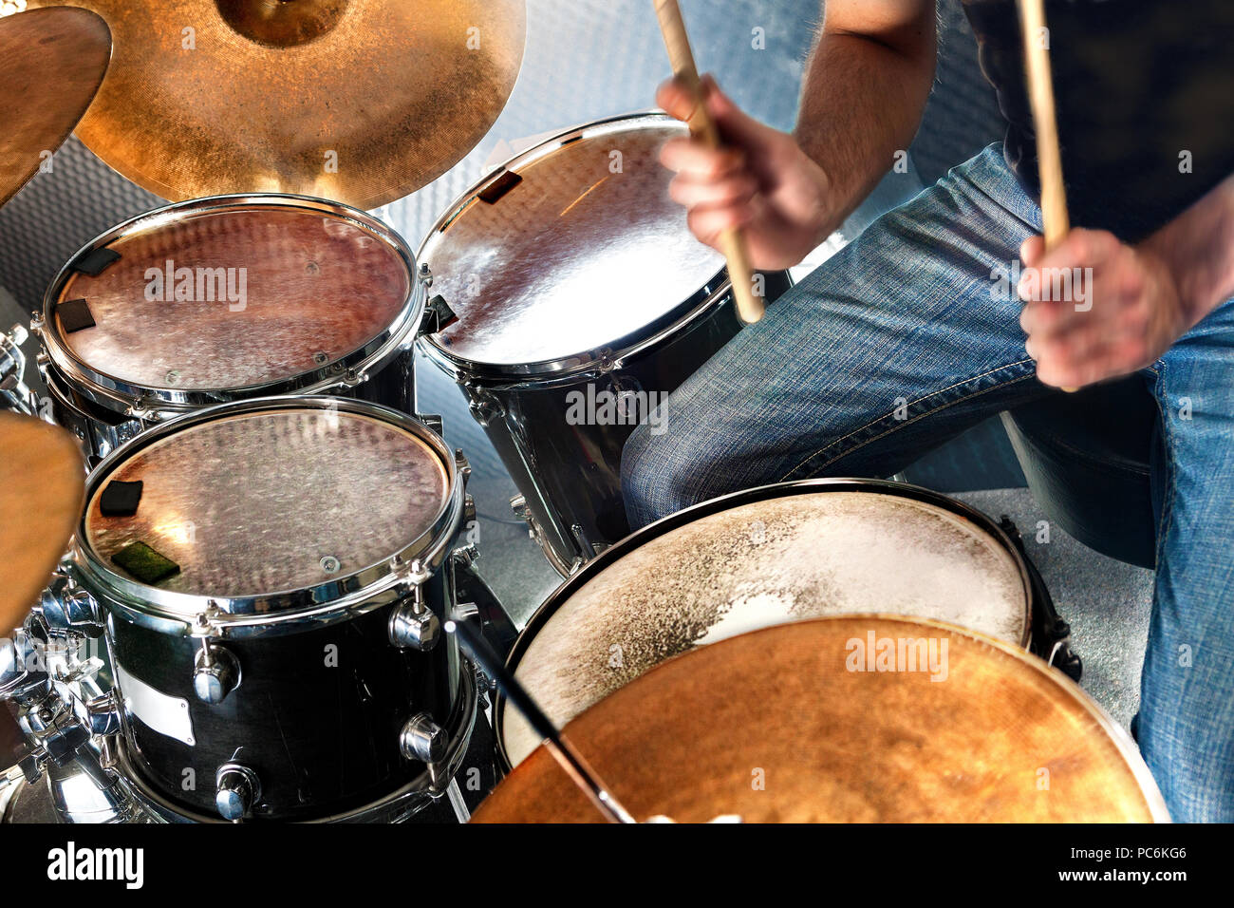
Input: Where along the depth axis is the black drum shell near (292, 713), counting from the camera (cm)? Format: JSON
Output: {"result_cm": 123.7}
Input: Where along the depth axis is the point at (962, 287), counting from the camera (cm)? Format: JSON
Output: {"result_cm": 137.9}
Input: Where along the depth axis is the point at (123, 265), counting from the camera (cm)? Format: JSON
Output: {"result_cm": 159.7}
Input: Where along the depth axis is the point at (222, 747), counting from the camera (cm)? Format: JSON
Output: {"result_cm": 125.7}
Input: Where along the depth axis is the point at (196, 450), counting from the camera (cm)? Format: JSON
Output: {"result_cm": 133.9}
